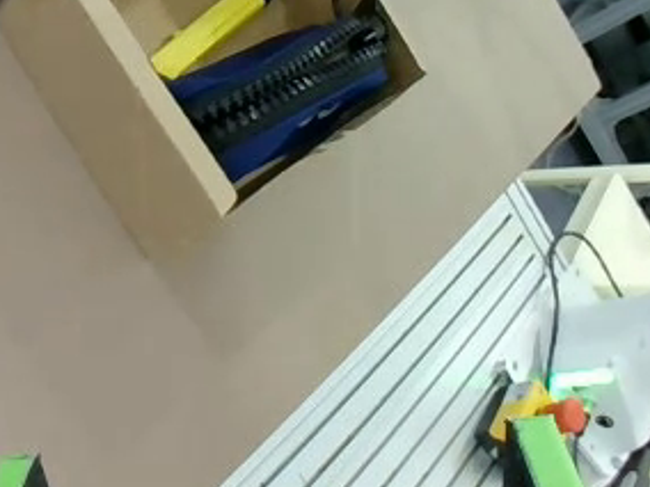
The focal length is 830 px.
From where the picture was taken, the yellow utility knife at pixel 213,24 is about 57.5cm away.
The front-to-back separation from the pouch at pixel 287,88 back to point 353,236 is 14.1cm.
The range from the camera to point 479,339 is 91.2cm.
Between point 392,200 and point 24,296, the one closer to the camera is point 24,296.
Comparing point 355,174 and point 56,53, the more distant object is point 355,174.
